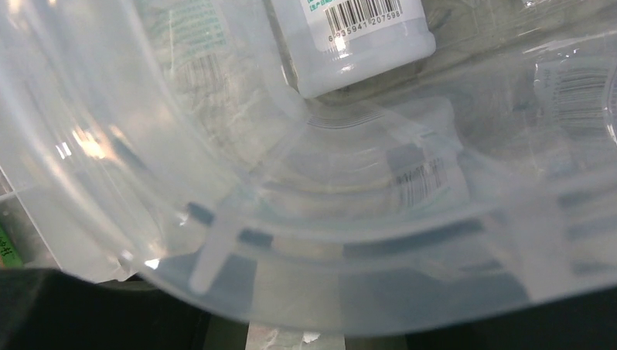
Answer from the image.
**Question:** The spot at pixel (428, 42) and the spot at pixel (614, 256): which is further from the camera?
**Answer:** the spot at pixel (614, 256)

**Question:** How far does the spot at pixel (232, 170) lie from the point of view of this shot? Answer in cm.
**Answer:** 15.0 centimeters

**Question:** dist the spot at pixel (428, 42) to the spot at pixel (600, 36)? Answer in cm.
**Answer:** 8.5 centimeters

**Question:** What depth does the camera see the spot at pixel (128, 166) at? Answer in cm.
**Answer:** 15.2 centimeters

